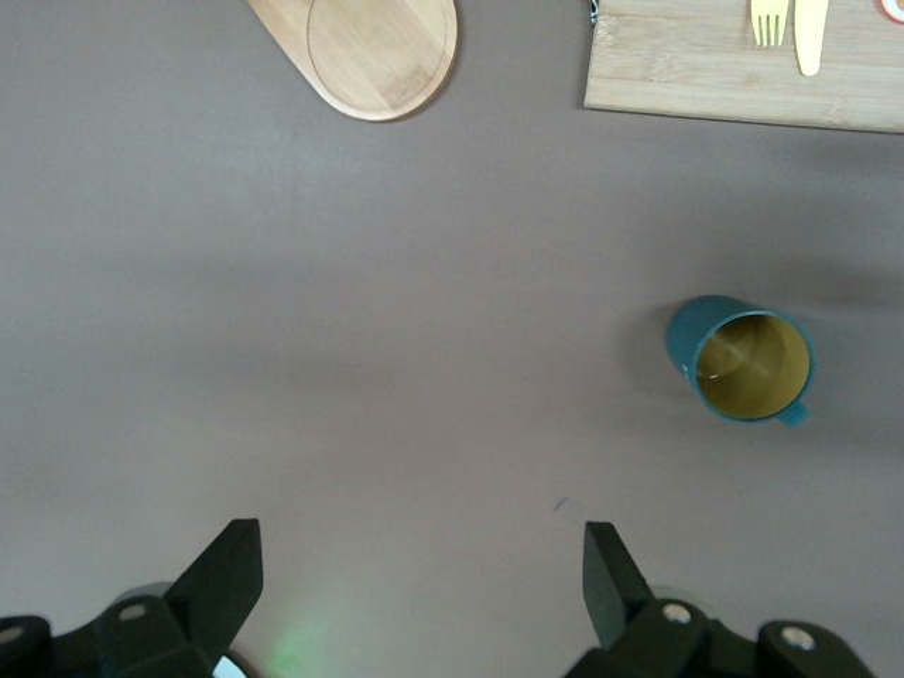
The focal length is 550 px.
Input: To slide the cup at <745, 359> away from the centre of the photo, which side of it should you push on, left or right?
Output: left
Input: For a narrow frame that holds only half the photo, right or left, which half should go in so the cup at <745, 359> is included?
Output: right
